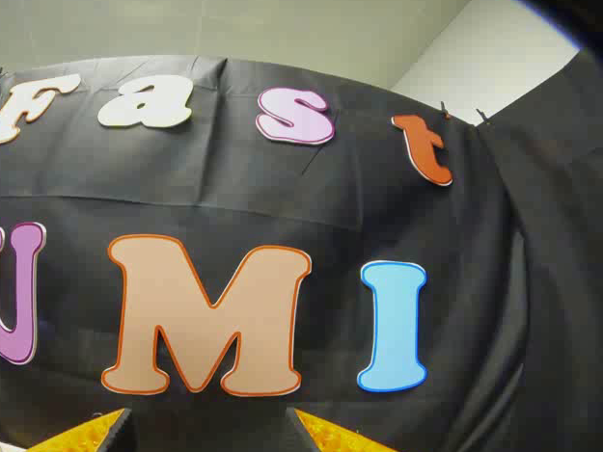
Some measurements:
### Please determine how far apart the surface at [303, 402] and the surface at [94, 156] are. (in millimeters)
703 mm

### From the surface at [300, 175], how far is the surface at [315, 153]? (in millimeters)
78 mm

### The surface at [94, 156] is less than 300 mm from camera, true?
nope

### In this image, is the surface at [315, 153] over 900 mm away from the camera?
nope

